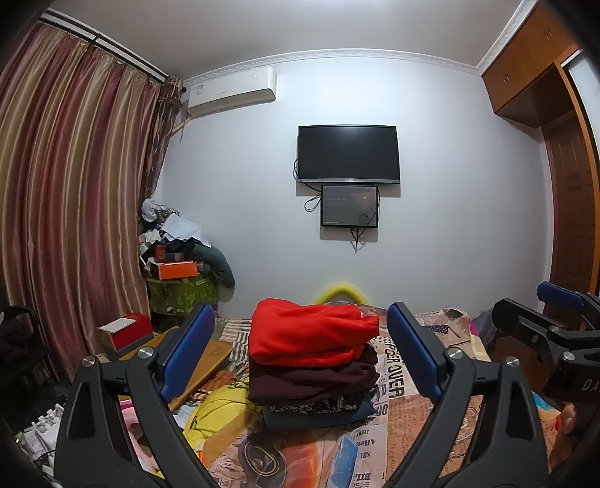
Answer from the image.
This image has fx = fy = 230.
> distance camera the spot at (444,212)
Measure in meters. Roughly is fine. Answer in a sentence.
Seen from the camera, the spot at (444,212) lies at a depth of 1.4 m.
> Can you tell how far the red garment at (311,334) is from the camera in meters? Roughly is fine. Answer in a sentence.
The red garment at (311,334) lies at roughly 0.4 m from the camera.
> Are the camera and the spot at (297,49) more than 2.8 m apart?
No.
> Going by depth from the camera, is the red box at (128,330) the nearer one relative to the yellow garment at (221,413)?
No.
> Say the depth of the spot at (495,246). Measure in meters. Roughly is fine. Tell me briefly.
The spot at (495,246) is at a depth of 1.3 m.
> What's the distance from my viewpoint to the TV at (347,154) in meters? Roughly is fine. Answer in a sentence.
The TV at (347,154) has a depth from the camera of 1.5 m.
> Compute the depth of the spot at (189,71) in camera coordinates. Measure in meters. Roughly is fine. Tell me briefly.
The spot at (189,71) sits 1.5 m from the camera.
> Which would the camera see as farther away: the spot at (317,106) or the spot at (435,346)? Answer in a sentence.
Of the spot at (317,106) and the spot at (435,346), the camera is farther from the spot at (317,106).
